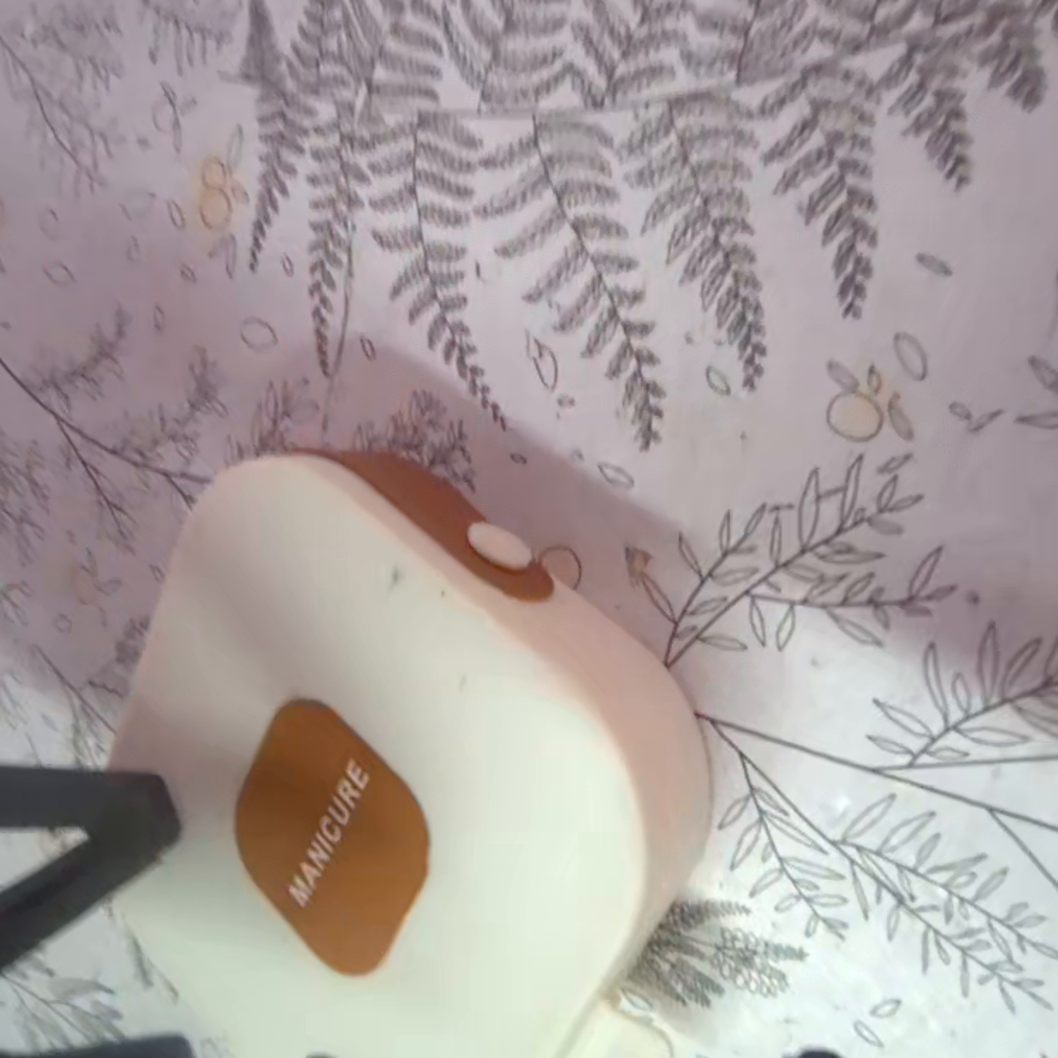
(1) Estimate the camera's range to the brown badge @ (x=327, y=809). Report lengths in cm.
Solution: 16.3
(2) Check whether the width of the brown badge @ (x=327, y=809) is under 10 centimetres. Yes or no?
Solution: Yes.
